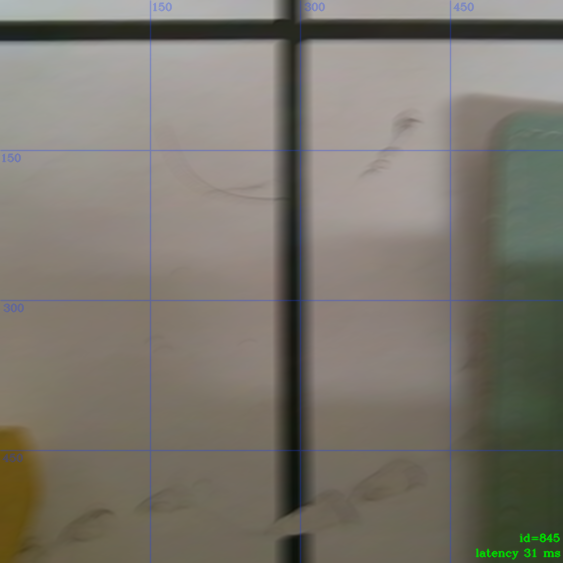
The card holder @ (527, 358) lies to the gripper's right.
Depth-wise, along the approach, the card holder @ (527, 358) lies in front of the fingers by 13mm.
